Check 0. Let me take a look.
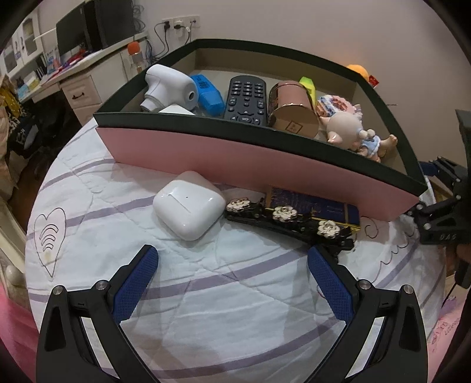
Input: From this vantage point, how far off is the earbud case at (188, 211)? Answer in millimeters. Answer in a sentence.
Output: The photo places the earbud case at (188, 211) at a depth of 110 millimeters.
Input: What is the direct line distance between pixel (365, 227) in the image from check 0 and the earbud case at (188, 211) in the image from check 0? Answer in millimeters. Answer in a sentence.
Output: Measured point to point, pixel (365, 227) in the image from check 0 and the earbud case at (188, 211) in the image from check 0 are 144 millimeters apart.
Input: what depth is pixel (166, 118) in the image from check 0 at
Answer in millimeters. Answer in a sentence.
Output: Along the camera's viewing axis, pixel (166, 118) in the image from check 0 is 100 millimeters out.
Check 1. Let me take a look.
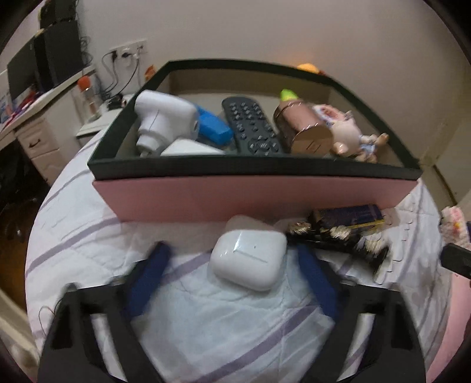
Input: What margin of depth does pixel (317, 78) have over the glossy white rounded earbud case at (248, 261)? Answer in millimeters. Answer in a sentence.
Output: The offset in depth of pixel (317, 78) relative to the glossy white rounded earbud case at (248, 261) is 147 millimeters.
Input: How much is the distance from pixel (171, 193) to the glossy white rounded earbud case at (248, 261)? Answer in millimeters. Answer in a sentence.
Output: Pixel (171, 193) and the glossy white rounded earbud case at (248, 261) sit about 57 millimeters from each other.
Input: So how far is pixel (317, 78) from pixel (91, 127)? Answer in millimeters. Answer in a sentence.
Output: Between pixel (317, 78) and pixel (91, 127), the distance is 990 millimeters.
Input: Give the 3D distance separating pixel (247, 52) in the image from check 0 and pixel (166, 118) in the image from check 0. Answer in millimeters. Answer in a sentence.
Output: The distance separating pixel (247, 52) in the image from check 0 and pixel (166, 118) in the image from check 0 is roughly 228 millimeters.
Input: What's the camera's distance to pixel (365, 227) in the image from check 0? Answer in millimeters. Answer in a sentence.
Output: Along the camera's viewing axis, pixel (365, 227) in the image from check 0 is 124 millimeters out.
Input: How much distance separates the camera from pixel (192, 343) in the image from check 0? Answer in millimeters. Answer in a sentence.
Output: Pixel (192, 343) in the image from check 0 has a depth from the camera of 81 millimeters.
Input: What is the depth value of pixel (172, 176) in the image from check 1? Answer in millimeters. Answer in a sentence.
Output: Seen from the camera, pixel (172, 176) in the image from check 1 lies at a depth of 90 millimeters.
